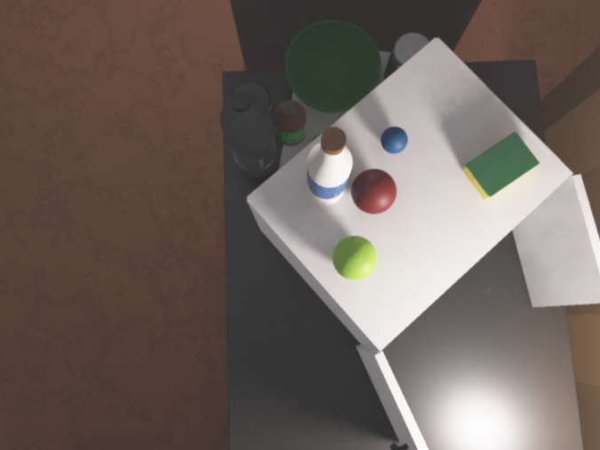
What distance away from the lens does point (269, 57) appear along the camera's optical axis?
6.107ft

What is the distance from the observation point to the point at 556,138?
1403 millimetres

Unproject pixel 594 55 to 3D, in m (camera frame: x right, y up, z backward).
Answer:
(0.652, 0.375, -1.212)

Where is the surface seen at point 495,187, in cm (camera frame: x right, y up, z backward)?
(29.9, 5.7, -84.1)

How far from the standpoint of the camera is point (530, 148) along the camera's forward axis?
0.882 m

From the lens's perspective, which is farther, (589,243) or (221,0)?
(221,0)

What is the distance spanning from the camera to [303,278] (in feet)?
3.716

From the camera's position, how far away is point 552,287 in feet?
3.336

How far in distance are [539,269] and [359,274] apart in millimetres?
454

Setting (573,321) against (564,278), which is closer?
(564,278)

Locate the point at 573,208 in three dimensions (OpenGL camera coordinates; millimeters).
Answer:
(444, 27, -889)

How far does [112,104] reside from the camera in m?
1.888

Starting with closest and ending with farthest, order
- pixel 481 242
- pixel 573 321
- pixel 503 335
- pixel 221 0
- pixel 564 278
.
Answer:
pixel 481 242, pixel 564 278, pixel 503 335, pixel 573 321, pixel 221 0

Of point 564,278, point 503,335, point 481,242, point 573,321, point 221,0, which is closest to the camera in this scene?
point 481,242

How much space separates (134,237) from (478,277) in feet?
3.725

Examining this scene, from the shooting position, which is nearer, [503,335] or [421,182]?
[421,182]

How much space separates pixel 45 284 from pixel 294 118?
115.1 centimetres

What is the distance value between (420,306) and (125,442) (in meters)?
1.247

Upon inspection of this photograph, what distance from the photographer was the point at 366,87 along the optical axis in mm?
1172

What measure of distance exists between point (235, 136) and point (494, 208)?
1.446ft

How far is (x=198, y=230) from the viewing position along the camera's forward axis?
5.941 feet

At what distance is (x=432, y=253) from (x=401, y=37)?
47.4 centimetres

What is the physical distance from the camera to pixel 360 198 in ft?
2.666
